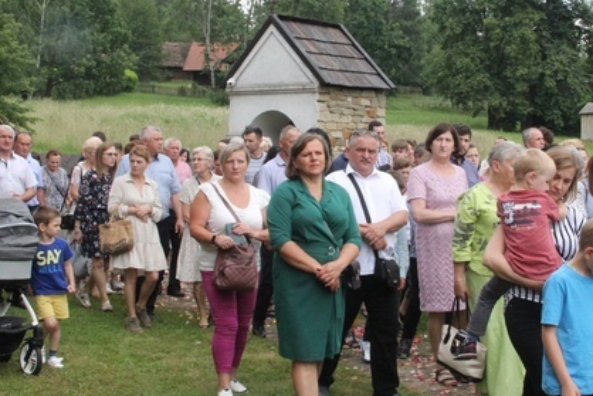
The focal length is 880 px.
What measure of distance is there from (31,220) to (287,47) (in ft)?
28.5

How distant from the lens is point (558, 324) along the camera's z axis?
414cm

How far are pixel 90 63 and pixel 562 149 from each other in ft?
194

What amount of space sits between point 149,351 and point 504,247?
439 centimetres

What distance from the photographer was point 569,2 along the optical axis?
2261 inches

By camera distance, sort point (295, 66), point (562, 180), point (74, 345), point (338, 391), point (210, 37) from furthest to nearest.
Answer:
point (210, 37), point (295, 66), point (74, 345), point (338, 391), point (562, 180)

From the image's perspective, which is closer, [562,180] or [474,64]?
[562,180]

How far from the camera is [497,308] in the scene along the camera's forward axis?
578cm

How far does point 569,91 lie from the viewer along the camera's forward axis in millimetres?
55334

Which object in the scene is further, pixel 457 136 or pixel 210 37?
pixel 210 37

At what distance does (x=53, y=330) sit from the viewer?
773 cm

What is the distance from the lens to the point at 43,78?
57241mm

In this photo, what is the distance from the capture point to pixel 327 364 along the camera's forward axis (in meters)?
6.80

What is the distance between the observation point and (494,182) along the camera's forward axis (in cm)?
656

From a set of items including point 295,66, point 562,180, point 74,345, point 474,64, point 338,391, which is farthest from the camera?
point 474,64

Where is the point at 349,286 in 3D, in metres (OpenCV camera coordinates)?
(0.38, 0.63, 6.29)

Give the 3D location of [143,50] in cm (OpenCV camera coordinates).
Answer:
(-1364, -1333, 8102)

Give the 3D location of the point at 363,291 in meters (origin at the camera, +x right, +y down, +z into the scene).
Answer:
(0.52, 0.71, 6.69)

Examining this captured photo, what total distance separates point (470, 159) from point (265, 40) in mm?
6555

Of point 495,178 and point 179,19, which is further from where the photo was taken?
point 179,19

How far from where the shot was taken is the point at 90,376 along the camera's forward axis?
7277 millimetres

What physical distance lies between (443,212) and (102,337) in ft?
12.1

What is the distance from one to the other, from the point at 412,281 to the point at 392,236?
1741 millimetres
